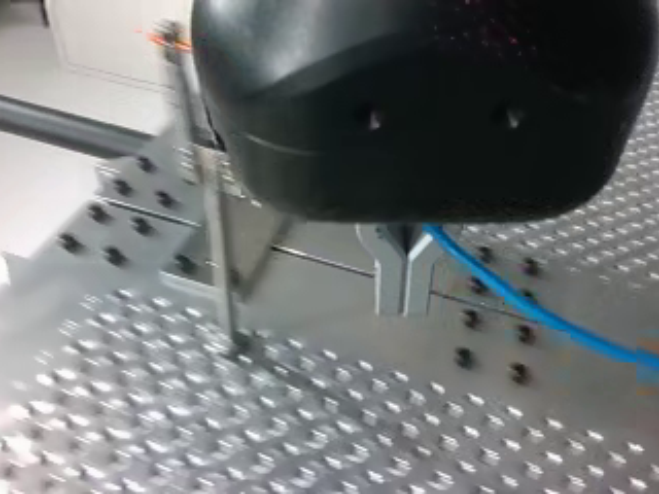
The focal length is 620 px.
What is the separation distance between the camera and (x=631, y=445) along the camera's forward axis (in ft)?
1.011

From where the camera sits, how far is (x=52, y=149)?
1634 millimetres

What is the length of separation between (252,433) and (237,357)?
47 mm

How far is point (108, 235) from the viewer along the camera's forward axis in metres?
0.397

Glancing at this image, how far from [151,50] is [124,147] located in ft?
4.504

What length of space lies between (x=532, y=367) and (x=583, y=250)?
0.119m

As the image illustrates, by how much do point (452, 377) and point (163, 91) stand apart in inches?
66.82

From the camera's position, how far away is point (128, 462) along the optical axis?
0.934ft

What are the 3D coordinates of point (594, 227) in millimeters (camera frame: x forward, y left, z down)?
(439, -188, -14)

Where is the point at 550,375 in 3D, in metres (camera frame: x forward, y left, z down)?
(0.337, -0.121, 0.071)

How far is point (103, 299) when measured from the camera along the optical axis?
35.8 centimetres

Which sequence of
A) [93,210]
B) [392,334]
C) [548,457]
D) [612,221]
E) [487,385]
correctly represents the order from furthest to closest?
[612,221] → [93,210] → [392,334] → [487,385] → [548,457]

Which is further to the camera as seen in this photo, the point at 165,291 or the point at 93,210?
the point at 93,210

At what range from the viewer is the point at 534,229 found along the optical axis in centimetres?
43.4

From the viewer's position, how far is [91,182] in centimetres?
155.3

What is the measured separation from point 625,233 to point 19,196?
141.8 cm

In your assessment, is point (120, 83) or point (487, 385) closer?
point (487, 385)

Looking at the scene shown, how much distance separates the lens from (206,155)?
25.8 cm

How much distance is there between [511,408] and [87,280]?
0.811ft

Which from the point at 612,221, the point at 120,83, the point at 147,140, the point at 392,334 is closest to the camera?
the point at 392,334

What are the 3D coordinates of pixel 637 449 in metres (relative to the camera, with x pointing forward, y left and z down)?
(0.307, -0.155, 0.102)

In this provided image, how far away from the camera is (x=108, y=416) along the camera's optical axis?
0.302m
